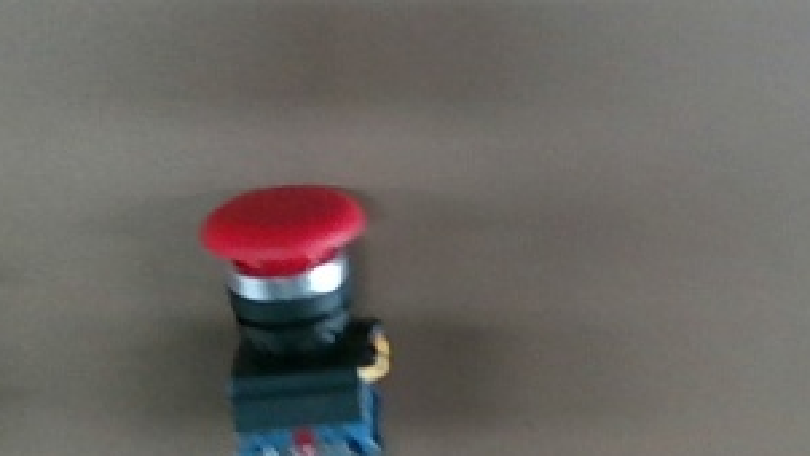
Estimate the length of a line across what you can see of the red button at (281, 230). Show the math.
Actual span ~ 3.7 cm
Edge pixels: (202, 230), (360, 230)
Apparent span = 360 - 202 = 158 px
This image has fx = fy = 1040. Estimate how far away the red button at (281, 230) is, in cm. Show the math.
Depth = focal length * actual span / apparent span = 1040 * 3.7 / 158 = 24.4 cm
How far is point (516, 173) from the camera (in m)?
0.267
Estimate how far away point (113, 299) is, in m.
0.273
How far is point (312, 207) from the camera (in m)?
0.252
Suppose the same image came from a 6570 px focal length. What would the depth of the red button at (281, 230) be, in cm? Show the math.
Depth = focal length * actual span / apparent span = 6570 * 3.7 / 158 = 153.9 cm
